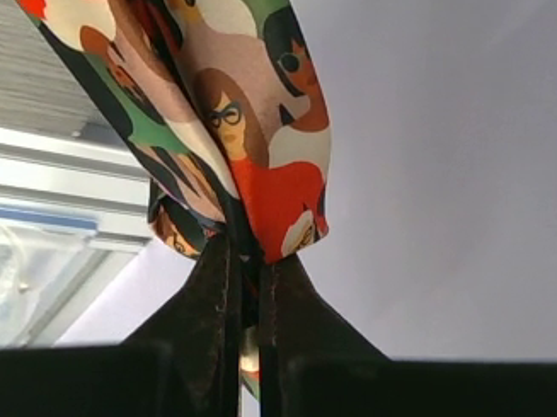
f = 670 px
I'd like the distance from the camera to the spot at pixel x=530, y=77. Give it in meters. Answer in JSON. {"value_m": 0.150}
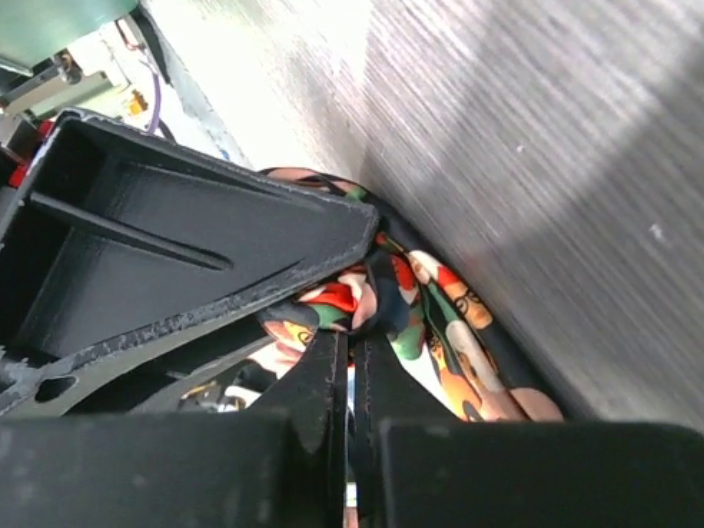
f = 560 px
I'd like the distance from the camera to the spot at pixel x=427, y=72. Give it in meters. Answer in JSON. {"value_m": 0.089}
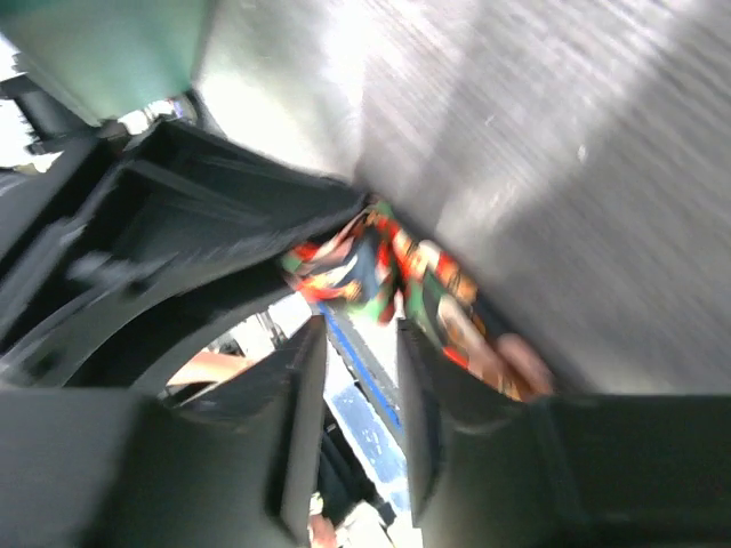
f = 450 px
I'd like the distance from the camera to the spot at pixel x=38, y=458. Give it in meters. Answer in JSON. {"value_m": 0.032}
